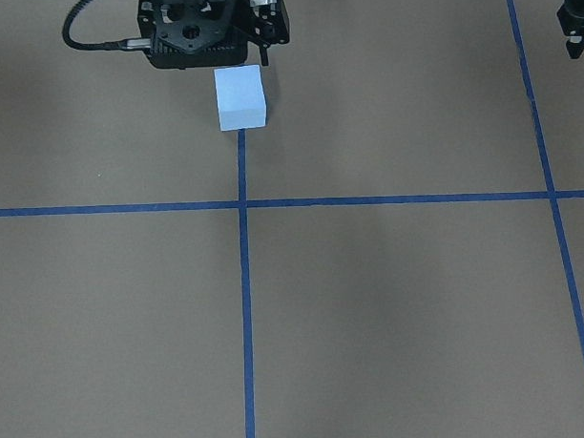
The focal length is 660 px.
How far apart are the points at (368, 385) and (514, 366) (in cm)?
17.4
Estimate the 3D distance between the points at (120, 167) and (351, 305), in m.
0.337
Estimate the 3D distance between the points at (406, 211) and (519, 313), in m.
0.179
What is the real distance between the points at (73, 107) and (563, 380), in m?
0.694
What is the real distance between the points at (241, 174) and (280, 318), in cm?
18.7
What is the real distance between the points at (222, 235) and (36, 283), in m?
0.226
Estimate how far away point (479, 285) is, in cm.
80.8
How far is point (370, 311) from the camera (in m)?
0.787
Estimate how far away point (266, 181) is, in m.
0.846
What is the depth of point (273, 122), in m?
0.879
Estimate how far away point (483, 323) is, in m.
0.788
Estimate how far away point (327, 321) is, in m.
0.781
